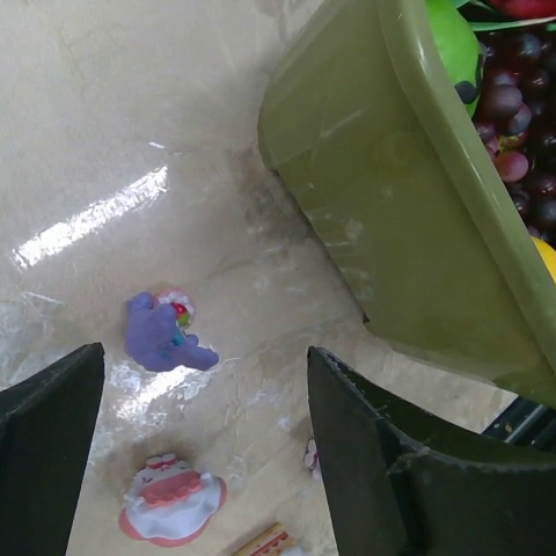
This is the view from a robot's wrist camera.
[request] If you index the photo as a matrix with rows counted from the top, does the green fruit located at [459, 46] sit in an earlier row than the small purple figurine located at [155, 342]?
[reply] Yes.
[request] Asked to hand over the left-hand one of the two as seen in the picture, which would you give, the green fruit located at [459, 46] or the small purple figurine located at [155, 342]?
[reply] The small purple figurine.
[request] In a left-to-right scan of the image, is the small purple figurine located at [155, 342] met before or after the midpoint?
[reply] Before.
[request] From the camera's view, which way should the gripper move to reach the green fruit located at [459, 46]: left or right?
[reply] Right.
